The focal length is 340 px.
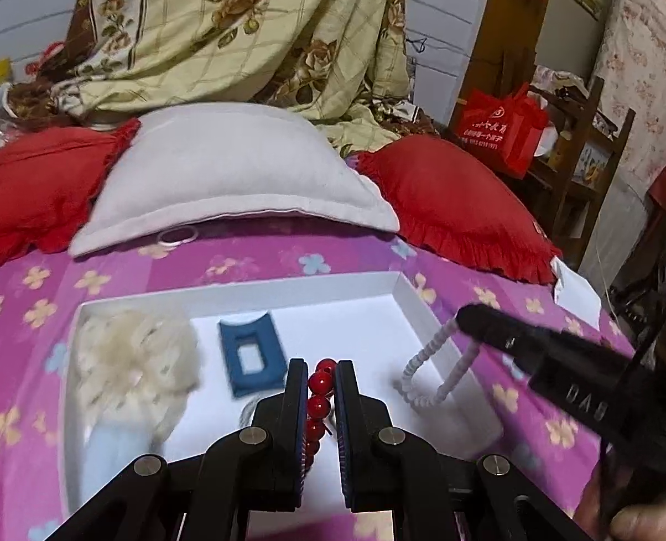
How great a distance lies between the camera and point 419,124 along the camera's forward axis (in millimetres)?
1001

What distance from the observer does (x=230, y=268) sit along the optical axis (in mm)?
372

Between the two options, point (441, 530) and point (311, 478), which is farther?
point (311, 478)

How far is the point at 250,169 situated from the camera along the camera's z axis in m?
0.388

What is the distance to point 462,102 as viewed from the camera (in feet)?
3.923

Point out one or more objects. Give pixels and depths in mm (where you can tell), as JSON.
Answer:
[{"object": "red bead bracelet", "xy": [320, 405]}, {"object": "shallow white tray", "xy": [400, 289], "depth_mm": 377}, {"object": "cream fluffy scrunchie", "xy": [134, 360], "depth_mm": 220}, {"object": "grey pillow", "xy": [234, 178], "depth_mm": 379}, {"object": "thin ring", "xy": [178, 236]}]

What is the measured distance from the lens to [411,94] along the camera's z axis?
111.9cm

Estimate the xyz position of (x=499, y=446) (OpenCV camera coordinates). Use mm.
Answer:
(159, 161, 261)

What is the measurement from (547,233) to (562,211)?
0.539 feet

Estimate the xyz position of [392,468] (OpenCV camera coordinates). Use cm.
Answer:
(1.4, 4.5, 6.9)

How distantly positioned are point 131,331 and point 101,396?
0.062 metres

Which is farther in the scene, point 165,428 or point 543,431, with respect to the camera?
point 543,431

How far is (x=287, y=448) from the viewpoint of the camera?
7.3 centimetres

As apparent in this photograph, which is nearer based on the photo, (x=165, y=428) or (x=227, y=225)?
(x=165, y=428)

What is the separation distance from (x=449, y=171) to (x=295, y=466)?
55.7 cm

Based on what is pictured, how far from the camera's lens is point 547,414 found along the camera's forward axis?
29.5cm

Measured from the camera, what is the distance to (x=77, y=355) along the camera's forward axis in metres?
0.211

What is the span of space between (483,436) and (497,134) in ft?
3.633
